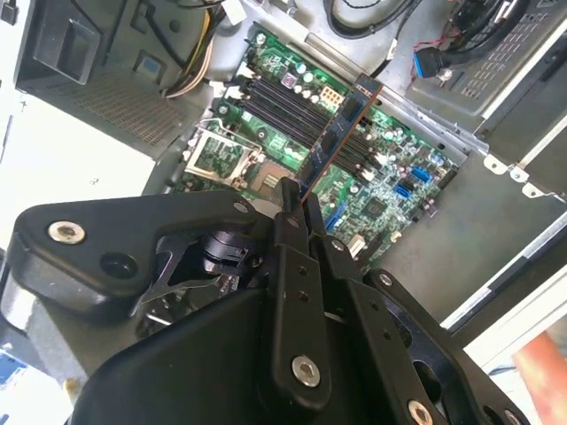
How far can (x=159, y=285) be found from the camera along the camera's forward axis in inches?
3.53

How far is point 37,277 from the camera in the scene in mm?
65

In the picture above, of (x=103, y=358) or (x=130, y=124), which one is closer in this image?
(x=103, y=358)

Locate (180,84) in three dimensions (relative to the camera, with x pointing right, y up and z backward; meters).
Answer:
(-0.093, 0.115, -0.316)

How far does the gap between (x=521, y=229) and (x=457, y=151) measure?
0.407 feet

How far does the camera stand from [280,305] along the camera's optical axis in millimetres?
76

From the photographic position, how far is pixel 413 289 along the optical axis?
0.346 metres

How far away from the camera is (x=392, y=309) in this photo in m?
0.106

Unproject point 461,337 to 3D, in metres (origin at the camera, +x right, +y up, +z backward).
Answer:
(0.134, -0.095, -0.261)

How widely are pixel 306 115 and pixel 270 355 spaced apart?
29.6cm

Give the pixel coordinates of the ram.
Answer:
(341, 133)

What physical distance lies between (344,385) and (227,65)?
31.5cm

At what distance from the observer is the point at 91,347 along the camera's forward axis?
63 millimetres

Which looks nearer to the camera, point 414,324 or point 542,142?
point 414,324

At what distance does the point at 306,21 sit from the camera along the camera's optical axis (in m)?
0.314

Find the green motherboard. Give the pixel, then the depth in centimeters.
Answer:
(390,142), 35.1 centimeters

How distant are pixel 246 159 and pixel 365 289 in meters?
0.274

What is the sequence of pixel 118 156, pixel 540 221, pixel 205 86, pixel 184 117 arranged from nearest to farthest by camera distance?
pixel 118 156 → pixel 540 221 → pixel 184 117 → pixel 205 86

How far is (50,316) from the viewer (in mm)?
64
